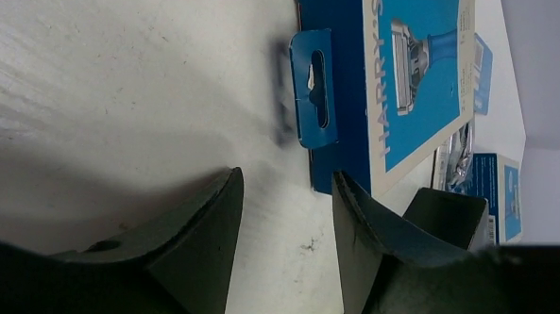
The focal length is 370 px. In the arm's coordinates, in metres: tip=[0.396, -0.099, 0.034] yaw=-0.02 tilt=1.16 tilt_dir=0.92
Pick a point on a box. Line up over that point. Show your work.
Box: at (382, 49)
Spot straight below the gripper: (254, 171)
Error right in the image ≈ 0.045 m
Error up in the image ≈ 0.055 m
Image right, in the arm's axes = (cos(yaw), sin(yaw)) = (cos(-0.02), sin(-0.02)) = (1.000, -0.020)
Image up, in the arm's axes = (-sin(yaw), cos(yaw)) = (0.020, 1.000)
Move = error right × image right + error up × image up = 0.045 × (1.000, -0.020) + 0.055 × (0.020, 1.000) = (0.046, 0.054) m
New position = tip + move = (0.396, -0.099) + (0.046, 0.054) = (0.442, -0.045) m
Distance to move = √(0.046² + 0.054²) = 0.071 m
Lined up before moving (within 0.02 m)? 0.071 ≥ 0.02, so no
